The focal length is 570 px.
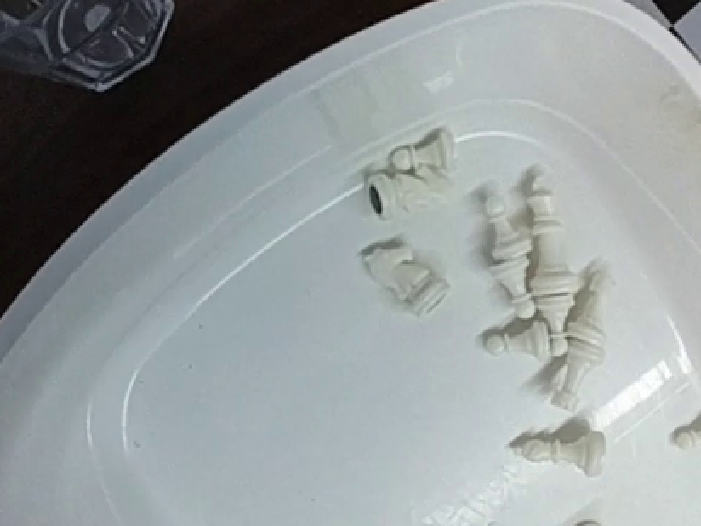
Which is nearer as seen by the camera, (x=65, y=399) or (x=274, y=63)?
(x=65, y=399)

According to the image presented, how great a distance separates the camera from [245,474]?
22.5cm

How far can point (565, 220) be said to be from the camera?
0.708 feet

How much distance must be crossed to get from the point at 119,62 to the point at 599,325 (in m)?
0.220

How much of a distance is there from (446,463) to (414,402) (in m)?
0.030

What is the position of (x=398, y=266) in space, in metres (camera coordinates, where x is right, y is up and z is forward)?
(0.018, -0.001, 0.218)

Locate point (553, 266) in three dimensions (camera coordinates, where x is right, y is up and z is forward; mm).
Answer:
(80, -1, 217)

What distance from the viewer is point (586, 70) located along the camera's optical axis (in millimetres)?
162

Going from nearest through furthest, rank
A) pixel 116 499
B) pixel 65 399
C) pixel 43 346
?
pixel 43 346
pixel 65 399
pixel 116 499

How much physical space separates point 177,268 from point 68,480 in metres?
0.102

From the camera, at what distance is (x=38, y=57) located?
158 mm

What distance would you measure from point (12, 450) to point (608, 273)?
23.6cm

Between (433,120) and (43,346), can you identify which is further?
(433,120)

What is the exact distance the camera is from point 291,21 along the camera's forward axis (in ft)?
0.728

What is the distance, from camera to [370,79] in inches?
6.06

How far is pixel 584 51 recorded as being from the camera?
0.505 feet

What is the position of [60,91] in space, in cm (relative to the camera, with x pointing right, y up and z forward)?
(-12.8, 7.6, 22.4)

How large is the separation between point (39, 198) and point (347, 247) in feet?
0.449

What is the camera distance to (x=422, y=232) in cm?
21.9

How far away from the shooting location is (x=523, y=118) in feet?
0.674

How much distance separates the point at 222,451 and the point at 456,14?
0.185 meters

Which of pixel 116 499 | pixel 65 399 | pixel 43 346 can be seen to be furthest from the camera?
pixel 116 499

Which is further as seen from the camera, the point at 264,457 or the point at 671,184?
the point at 264,457
